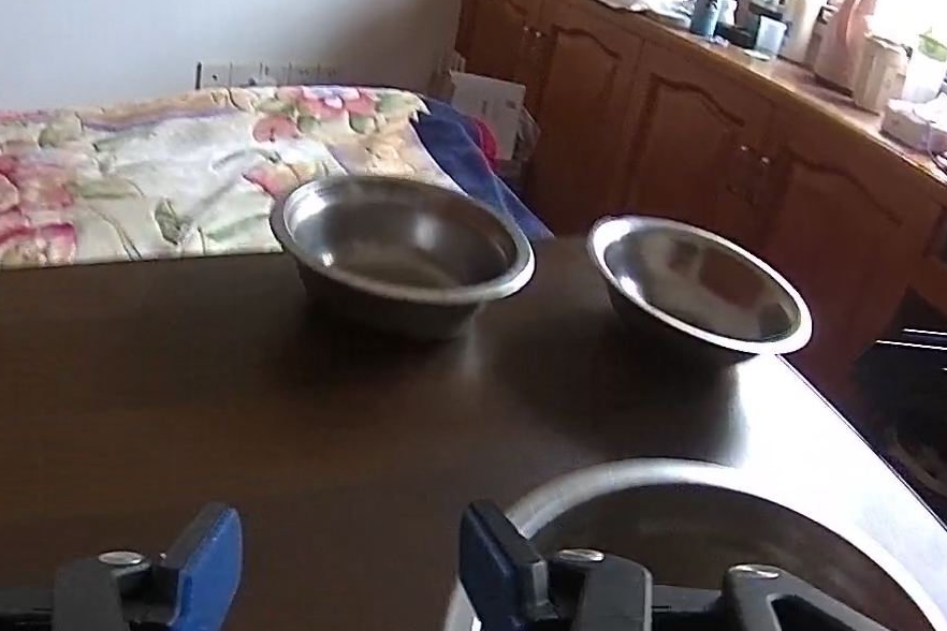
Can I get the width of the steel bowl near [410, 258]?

Around 121 millimeters

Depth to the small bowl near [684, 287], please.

Around 447 millimeters

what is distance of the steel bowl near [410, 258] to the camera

Around 432 millimeters

